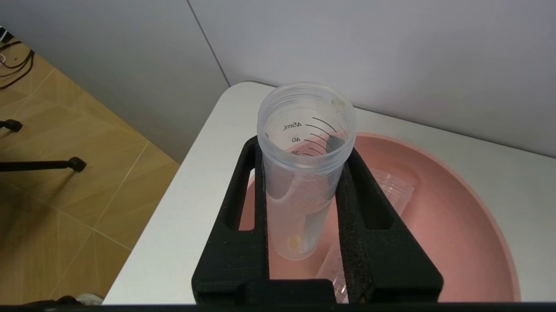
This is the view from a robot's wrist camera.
From the pink bowl @ (469, 225) to the spot at pixel (108, 205) it is 1298 mm.
The pink bowl @ (469, 225) lies at roughly 153 mm from the camera.
The spot at pixel (475, 169) sits 226 mm from the camera.
Relative to the camera, the spot at pixel (108, 205) sits at a depth of 1160 mm.
